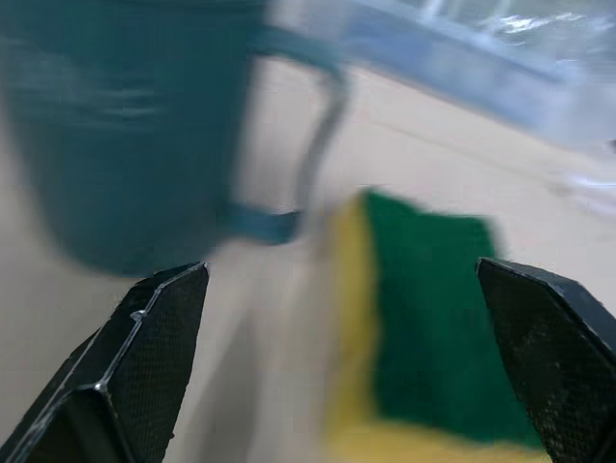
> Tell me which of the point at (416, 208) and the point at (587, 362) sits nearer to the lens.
The point at (587, 362)
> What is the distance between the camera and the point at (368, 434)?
106 millimeters
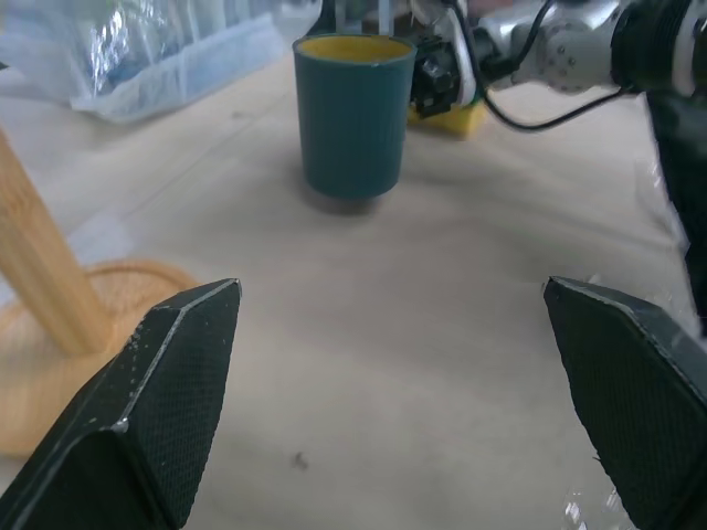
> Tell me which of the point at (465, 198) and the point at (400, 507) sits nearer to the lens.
The point at (400, 507)
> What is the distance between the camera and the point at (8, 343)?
222 millimeters
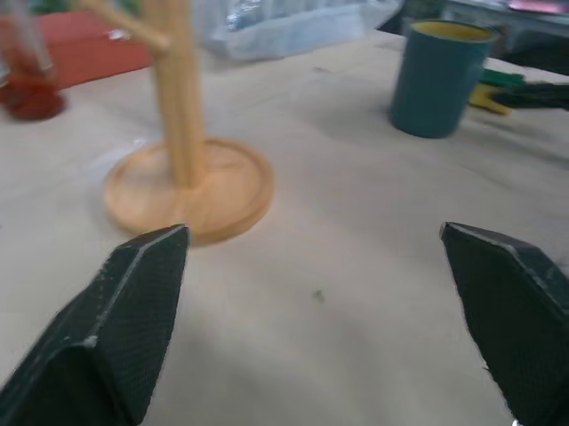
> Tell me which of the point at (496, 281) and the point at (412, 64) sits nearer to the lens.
The point at (496, 281)
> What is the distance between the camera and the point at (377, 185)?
286 millimeters
